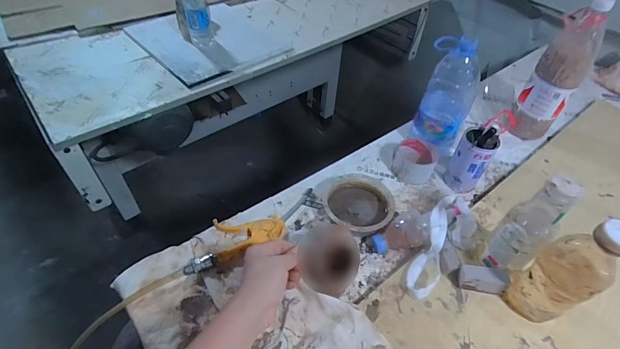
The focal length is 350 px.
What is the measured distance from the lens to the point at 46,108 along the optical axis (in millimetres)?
747

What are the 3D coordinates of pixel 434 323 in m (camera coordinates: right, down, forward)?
(0.182, 0.218, 0.517)

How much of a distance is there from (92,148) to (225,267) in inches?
31.18

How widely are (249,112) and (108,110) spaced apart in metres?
0.79

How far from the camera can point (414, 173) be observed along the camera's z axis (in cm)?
72.5

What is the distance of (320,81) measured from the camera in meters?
1.79

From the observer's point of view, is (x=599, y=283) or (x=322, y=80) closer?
(x=599, y=283)

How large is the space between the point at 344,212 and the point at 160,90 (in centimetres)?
55.0

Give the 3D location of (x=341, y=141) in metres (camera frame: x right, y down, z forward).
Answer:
(0.188, -0.200, 2.121)

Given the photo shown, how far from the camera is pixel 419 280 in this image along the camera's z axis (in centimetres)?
56.3

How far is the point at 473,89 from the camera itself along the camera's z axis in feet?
2.22

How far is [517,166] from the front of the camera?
78.0 centimetres

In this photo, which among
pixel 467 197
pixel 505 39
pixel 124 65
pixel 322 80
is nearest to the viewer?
pixel 467 197

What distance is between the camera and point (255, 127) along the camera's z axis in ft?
5.82

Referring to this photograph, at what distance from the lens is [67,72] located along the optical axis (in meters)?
0.84

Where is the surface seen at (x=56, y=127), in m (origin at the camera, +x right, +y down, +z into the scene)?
(-0.516, -0.095, 0.720)

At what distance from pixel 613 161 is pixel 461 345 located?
0.64m

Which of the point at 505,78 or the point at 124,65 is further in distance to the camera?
the point at 505,78

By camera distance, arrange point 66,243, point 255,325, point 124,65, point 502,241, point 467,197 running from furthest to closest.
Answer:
point 66,243 → point 124,65 → point 467,197 → point 502,241 → point 255,325

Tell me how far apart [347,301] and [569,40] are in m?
0.67

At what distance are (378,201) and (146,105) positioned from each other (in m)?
0.57

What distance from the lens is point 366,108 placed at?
2014mm

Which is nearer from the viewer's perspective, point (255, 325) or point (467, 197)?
point (255, 325)
